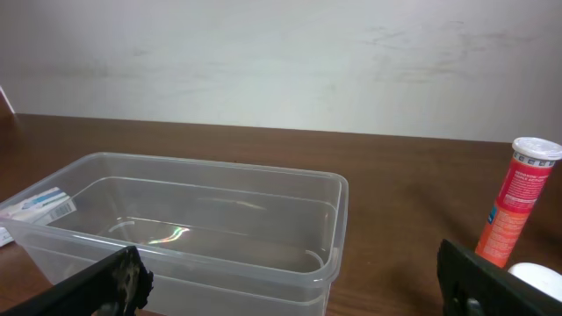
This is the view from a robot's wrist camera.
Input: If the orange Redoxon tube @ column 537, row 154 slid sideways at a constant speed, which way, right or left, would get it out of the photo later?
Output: left
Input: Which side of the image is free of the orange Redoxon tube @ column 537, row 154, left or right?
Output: left
